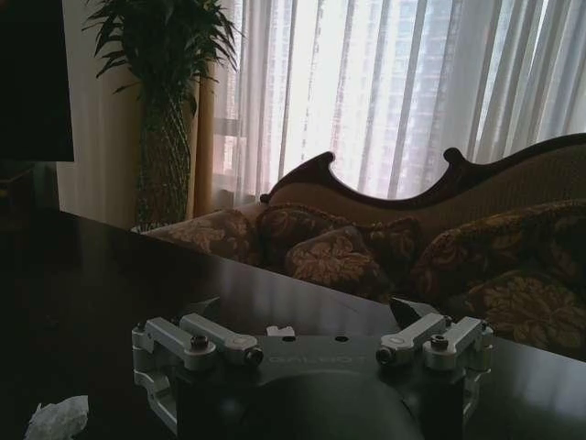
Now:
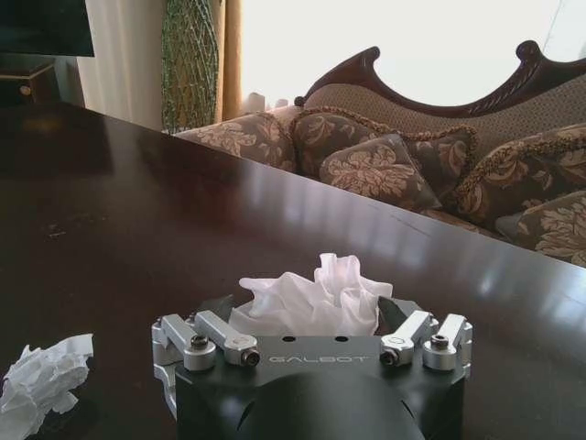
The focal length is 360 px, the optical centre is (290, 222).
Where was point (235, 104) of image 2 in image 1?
[206, 202]
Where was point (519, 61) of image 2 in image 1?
[448, 164]
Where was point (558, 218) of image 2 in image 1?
[498, 295]
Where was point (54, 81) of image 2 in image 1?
[31, 184]
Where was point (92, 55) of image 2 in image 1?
[71, 160]
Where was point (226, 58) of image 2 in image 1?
[198, 161]
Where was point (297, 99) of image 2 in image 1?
[262, 196]
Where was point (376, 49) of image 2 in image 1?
[330, 153]
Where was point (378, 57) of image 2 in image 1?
[333, 160]
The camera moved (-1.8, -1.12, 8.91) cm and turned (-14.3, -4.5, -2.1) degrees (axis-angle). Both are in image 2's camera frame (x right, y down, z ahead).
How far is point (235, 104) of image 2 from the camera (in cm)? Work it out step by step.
Match in image 1: (206, 202)
Lens distortion: small
Without the rotation = (206, 202) rotated by (14.3, 4.5, 2.1) degrees = (235, 107)
Parallax in y = 107 − 104 = 3 px, too small to triangulate
Depth ≈ 257.7 cm
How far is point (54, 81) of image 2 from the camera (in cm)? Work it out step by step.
Match in image 1: (31, 184)
Lens distortion: small
Without the rotation = (31, 184) rotated by (14.3, 4.5, 2.1) degrees = (61, 84)
Parallax in x = 61 − 54 = 7 px, too small to triangulate
Depth ≈ 213.0 cm
